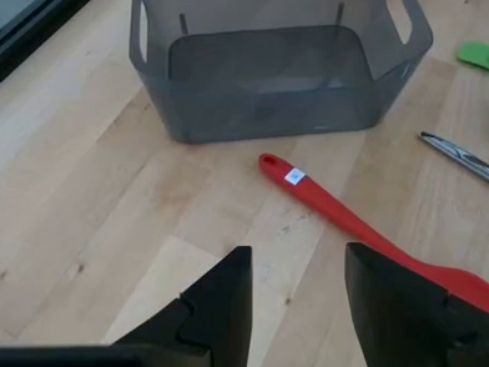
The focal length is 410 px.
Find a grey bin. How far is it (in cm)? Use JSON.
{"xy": [272, 56], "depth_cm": 35.8}
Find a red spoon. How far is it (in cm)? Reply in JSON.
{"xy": [467, 285], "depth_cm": 24.9}
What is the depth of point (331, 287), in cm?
26.1
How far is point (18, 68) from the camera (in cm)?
35.4
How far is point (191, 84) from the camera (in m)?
0.343
